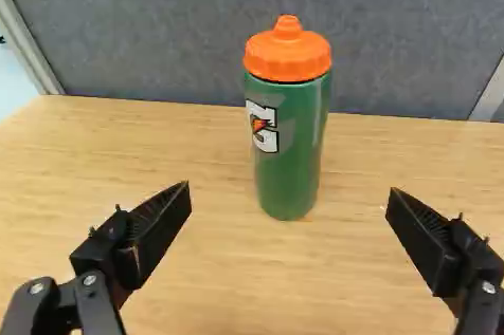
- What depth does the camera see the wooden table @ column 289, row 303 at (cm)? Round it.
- 23 centimeters
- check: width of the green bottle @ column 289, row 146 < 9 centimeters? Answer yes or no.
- Yes
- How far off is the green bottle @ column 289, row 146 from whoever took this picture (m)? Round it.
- 0.22 meters
